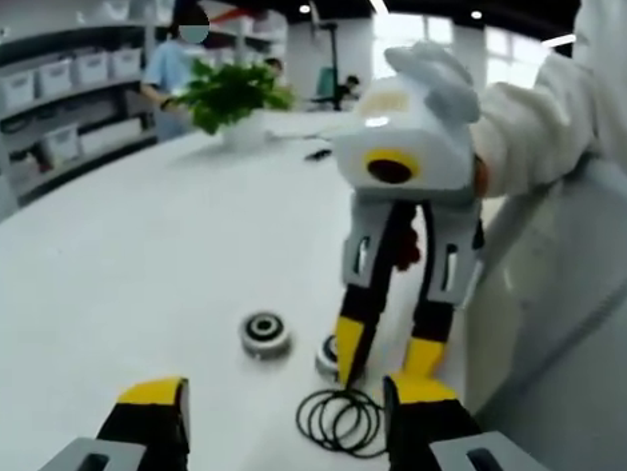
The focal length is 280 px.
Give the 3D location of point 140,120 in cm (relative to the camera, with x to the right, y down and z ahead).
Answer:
(-166.2, -116.6, 225.7)

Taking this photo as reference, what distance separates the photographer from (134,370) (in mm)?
184

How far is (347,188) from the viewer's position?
534mm

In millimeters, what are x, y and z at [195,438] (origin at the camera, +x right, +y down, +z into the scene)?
(-76, 138, 144)

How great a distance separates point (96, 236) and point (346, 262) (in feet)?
1.454

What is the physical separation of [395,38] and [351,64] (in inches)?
37.85

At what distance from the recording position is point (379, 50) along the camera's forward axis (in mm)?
4054

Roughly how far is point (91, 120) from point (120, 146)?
0.548 metres

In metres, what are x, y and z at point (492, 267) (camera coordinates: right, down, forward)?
(0.219, 0.036, 0.294)

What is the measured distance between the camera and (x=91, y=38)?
1.388 meters

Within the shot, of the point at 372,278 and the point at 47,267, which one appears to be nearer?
the point at 372,278

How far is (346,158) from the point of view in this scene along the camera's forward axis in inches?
5.57

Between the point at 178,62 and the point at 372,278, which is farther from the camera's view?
the point at 178,62

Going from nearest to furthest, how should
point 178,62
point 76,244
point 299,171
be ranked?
point 76,244 < point 299,171 < point 178,62

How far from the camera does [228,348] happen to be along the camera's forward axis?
0.712 ft

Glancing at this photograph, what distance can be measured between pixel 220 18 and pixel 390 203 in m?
4.250

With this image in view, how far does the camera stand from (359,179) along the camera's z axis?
0.155 metres

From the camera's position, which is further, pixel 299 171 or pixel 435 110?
pixel 299 171

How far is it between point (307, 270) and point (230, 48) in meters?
3.887

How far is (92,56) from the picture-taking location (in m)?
1.313

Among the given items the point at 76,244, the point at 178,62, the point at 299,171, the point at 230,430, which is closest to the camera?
the point at 230,430

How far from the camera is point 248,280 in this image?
0.977 feet
